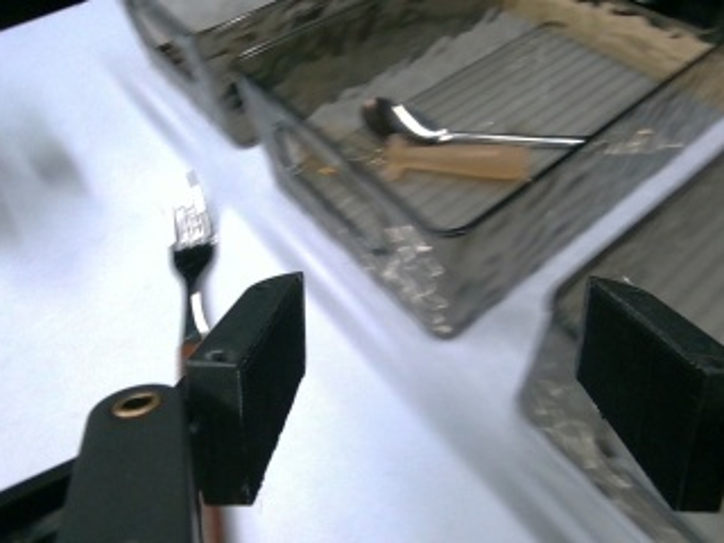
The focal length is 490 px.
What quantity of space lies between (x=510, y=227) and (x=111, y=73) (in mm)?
357

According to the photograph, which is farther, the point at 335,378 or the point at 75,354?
the point at 75,354

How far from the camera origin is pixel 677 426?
0.224 ft

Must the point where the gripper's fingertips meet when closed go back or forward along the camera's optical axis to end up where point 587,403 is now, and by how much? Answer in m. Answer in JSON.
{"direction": "forward", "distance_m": 0.041}

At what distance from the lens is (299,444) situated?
206 millimetres

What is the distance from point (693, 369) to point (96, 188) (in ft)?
1.099

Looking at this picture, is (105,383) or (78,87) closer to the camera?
(105,383)

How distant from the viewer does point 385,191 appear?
6.99 inches

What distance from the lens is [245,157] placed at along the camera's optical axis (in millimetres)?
317

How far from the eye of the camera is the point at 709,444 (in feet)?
0.214

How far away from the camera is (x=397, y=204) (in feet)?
0.568

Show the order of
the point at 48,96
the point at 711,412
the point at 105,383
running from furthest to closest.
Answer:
1. the point at 48,96
2. the point at 105,383
3. the point at 711,412

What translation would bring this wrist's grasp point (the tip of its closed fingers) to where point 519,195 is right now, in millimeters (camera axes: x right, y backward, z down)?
(40, -59, -33)

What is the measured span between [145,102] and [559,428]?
0.348 meters

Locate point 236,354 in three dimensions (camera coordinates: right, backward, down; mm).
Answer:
(-18, -70, 12)

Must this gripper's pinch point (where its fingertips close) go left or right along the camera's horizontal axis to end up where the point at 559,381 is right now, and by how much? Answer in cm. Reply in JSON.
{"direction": "right", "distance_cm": 5.0}

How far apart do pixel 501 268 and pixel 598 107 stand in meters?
0.166

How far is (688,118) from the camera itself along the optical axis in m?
0.240

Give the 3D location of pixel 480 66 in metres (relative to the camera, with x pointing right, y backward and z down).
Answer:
(0.084, -0.342, -0.145)

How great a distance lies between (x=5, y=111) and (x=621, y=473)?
0.456 metres

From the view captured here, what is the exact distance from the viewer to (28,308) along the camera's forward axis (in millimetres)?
267

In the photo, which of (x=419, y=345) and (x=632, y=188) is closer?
(x=419, y=345)

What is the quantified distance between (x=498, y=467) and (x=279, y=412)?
0.135m

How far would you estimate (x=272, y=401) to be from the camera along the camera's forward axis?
0.266 ft

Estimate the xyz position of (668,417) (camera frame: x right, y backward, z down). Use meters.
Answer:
(0.046, -0.071, 0.022)

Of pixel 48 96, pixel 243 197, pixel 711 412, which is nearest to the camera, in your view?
pixel 711 412

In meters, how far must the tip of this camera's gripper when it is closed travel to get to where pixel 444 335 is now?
0.115
